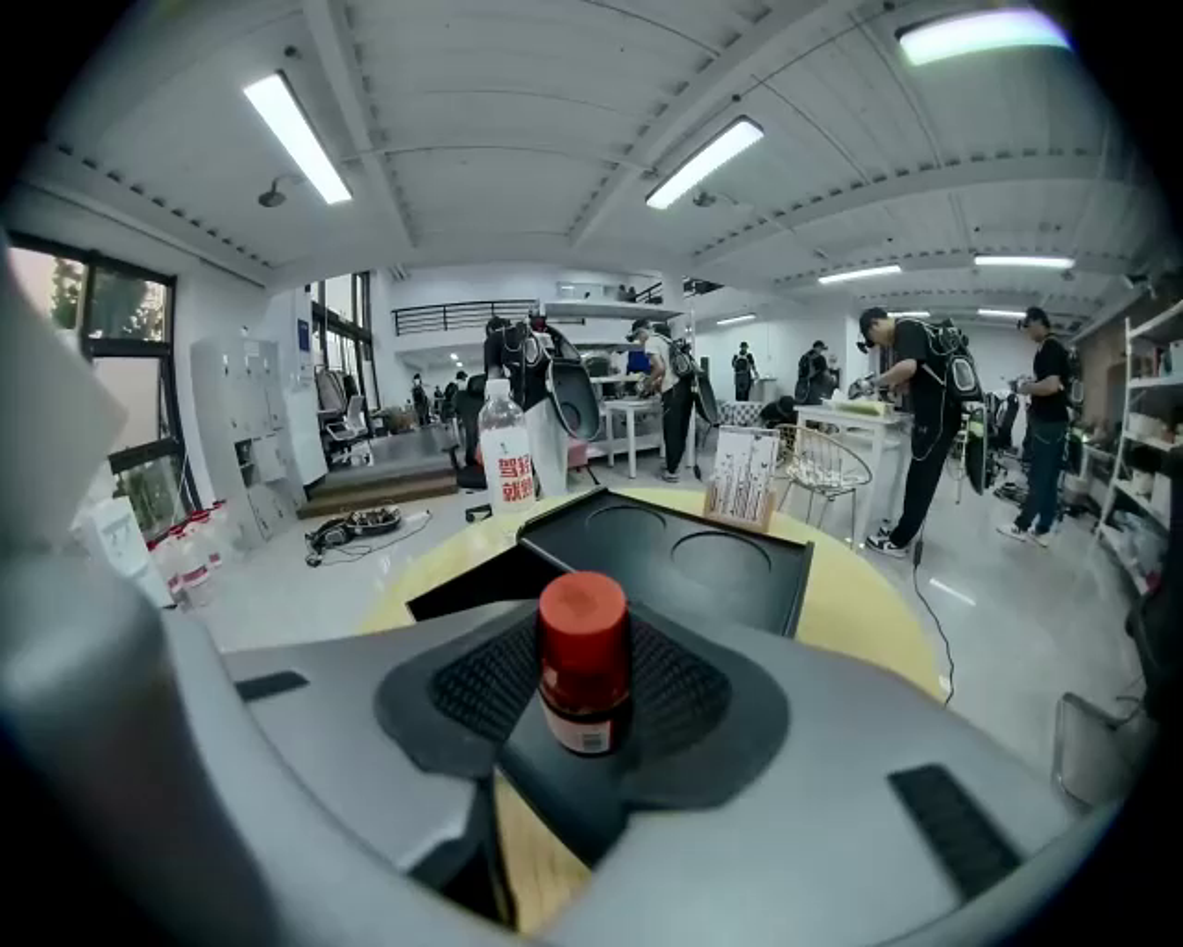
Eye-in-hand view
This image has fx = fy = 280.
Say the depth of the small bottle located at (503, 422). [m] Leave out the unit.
0.341

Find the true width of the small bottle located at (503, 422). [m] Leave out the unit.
0.062

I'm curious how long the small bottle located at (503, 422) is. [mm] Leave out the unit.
174

